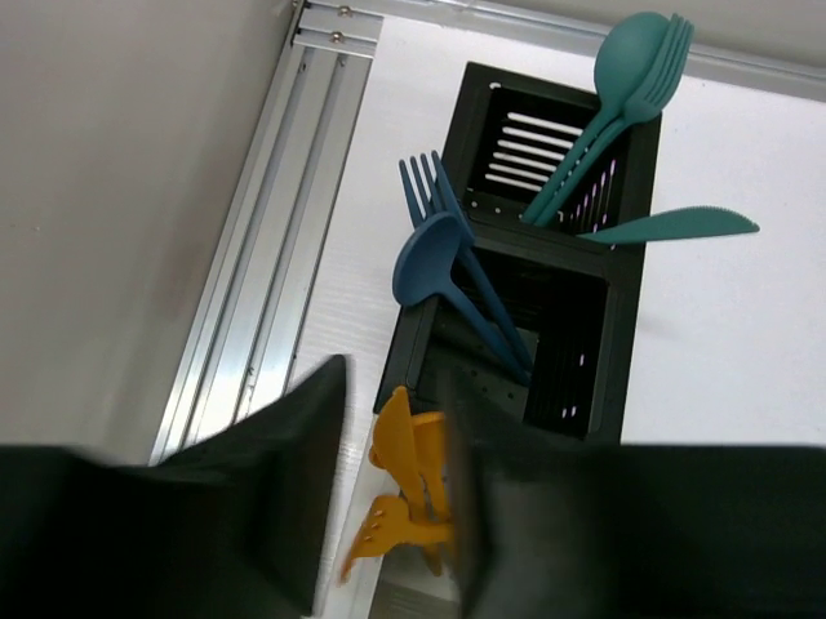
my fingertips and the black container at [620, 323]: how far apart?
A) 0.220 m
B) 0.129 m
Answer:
B)
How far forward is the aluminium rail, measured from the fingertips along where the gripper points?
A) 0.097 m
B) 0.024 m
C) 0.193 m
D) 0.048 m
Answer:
C)
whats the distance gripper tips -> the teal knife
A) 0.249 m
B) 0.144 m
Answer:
B)
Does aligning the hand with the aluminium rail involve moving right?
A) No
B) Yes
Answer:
A)
